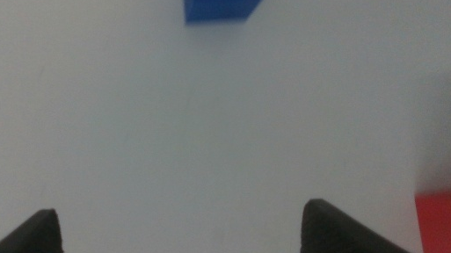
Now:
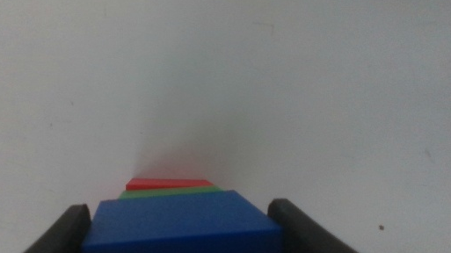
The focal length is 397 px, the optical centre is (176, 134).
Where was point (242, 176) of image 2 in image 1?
out of view
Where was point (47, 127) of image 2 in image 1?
[338, 163]
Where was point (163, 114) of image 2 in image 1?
[425, 136]
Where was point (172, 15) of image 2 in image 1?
[414, 55]
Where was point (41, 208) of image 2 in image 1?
hidden
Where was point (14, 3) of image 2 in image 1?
[290, 67]
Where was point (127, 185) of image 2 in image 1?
[413, 198]
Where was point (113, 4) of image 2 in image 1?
[367, 54]
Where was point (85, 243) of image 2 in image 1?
on the gripper
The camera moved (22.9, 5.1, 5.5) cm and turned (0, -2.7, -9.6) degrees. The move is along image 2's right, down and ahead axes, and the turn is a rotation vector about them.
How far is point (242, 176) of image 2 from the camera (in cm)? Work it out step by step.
Same point in image 1: out of view, so can't triangulate
Estimated depth ≈ 26.9 cm
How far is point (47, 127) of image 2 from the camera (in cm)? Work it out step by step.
Same point in image 1: (338, 163)
Lens distortion: small
Corrected for the turn = (338, 163) rotated by (0, 2.7, 9.6) degrees = (353, 192)
Parallax in x = 353 - 47 = 306 px
Pixels from centre = 353 - 176 = 177 px
Depth = (focal length * move right - pixels from centre * move ahead) / parallax = (397 * 22.9 - 177 * 5.5) / 306 = (9091.3 - 973.5) / 306 = 8117.8 / 306 = 26.5 cm
